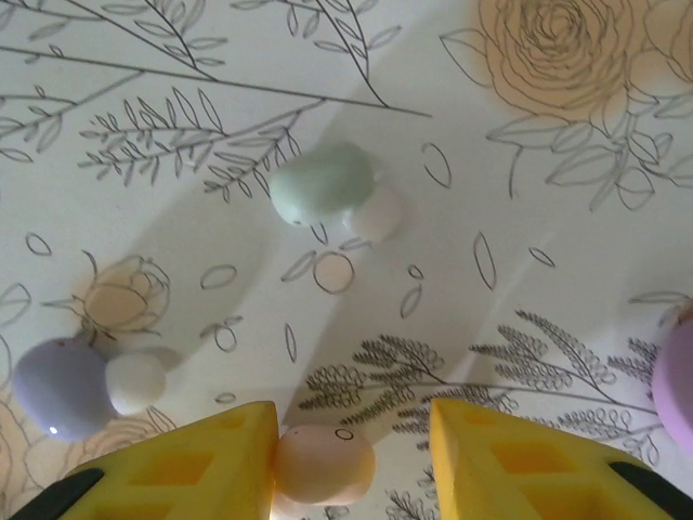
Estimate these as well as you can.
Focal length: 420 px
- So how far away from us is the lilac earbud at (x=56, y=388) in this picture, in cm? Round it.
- 8 centimetres or so.
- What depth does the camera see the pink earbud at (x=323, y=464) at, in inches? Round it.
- The pink earbud at (x=323, y=464) sits about 3 inches away.
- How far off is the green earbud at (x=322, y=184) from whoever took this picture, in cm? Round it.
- The depth is 9 centimetres.
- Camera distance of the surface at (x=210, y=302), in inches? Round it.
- The depth is 4 inches.
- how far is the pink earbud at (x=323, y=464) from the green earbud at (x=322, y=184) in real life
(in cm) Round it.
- approx 6 centimetres
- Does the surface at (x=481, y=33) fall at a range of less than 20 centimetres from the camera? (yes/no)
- Yes
